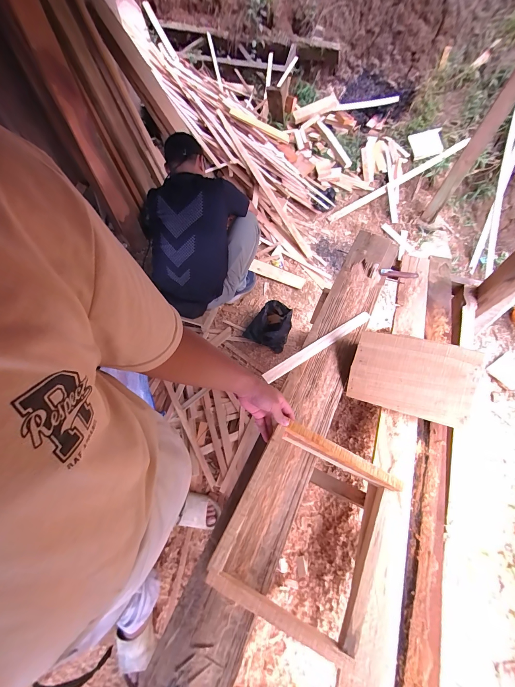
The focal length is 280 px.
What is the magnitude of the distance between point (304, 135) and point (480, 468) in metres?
2.535

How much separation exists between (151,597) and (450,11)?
2.961 meters

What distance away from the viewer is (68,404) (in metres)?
0.203

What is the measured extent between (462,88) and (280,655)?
2.860m

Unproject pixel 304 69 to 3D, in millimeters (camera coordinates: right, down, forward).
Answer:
(353, -2054, 2099)

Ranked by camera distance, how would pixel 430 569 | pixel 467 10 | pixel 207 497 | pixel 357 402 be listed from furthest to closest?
pixel 467 10, pixel 207 497, pixel 357 402, pixel 430 569

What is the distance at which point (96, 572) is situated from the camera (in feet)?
0.894

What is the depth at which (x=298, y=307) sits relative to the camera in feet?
5.606

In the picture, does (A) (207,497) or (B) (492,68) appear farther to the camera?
(B) (492,68)

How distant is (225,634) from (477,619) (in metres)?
1.734

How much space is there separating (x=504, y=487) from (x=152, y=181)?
9.517 ft

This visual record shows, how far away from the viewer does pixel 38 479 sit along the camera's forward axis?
18.2cm

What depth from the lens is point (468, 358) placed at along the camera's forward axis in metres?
0.679

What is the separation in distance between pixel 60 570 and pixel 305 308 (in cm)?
160.7

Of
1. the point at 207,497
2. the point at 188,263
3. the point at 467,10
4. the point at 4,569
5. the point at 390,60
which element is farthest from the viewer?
the point at 390,60

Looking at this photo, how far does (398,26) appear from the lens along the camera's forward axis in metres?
1.702

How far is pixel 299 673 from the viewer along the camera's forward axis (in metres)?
0.838

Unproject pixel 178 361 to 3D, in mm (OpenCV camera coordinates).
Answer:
(-136, 32, 480)

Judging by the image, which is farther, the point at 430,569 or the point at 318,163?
the point at 318,163

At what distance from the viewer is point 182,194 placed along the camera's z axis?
1259mm

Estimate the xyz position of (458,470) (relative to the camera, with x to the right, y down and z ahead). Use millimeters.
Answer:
(1197, 754, 1667)

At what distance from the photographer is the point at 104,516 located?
0.867 ft

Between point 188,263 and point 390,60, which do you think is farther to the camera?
point 390,60
